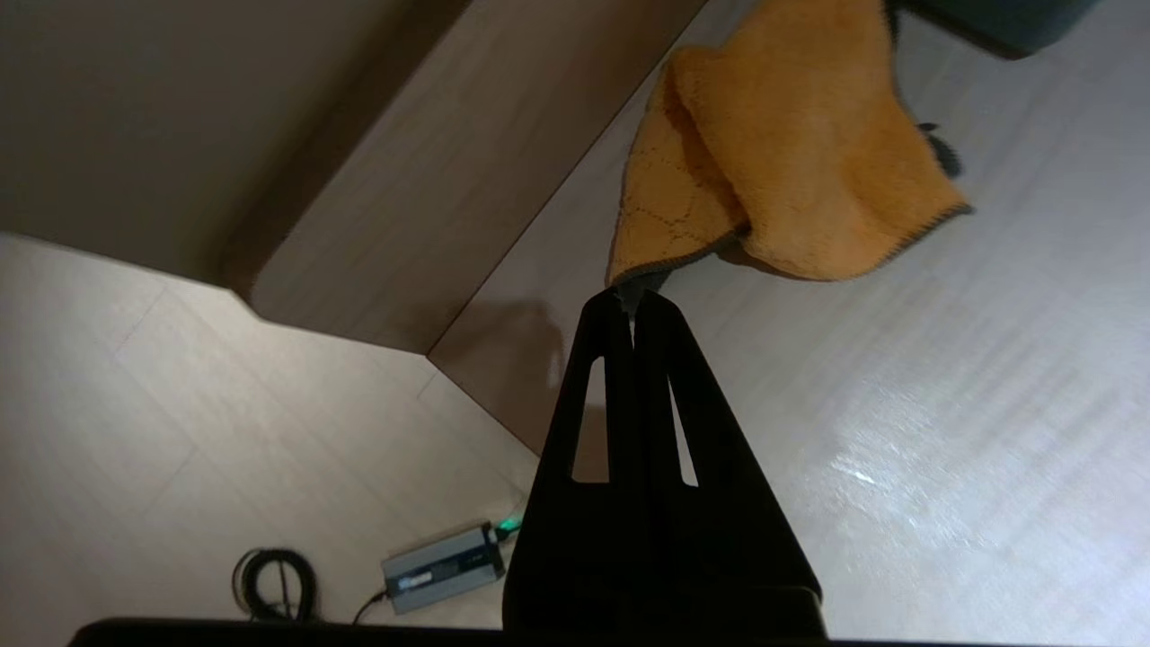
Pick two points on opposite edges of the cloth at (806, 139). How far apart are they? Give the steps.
True span ≈ 14.5 cm
Endpoints: (633, 143), (924, 137)
Span in pixels = √((924 - 633)² + (143 - 137)²) = 291 px
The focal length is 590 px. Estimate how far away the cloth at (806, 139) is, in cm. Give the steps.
Distance from the camera = focal length × true span / span in pixels = 590 × 14.5 / 291 = 29.4 cm
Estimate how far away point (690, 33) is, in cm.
34.8
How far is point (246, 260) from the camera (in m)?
0.205
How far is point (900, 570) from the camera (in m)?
0.290
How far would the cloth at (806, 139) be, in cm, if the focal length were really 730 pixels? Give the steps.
Distance from the camera = focal length × true span / span in pixels = 730 × 14.5 / 291 = 36.4 cm
